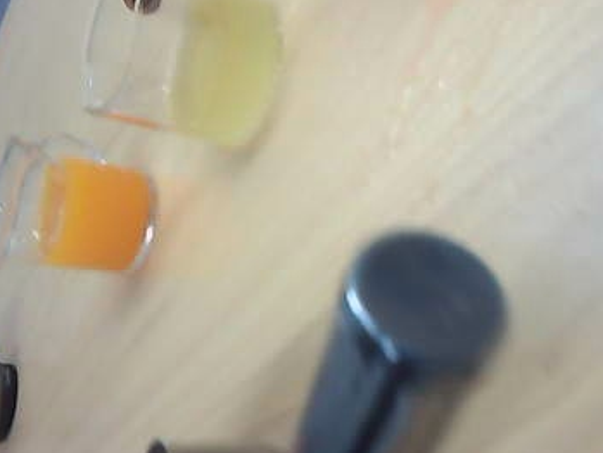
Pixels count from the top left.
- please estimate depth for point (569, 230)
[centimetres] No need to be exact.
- 16 cm
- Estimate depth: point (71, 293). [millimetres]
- 464 mm
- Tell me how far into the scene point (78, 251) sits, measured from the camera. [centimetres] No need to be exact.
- 36 cm
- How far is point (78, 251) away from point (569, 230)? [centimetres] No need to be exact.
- 25 cm
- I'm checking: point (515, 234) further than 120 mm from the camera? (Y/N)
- Y
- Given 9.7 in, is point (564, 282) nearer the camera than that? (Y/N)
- Y
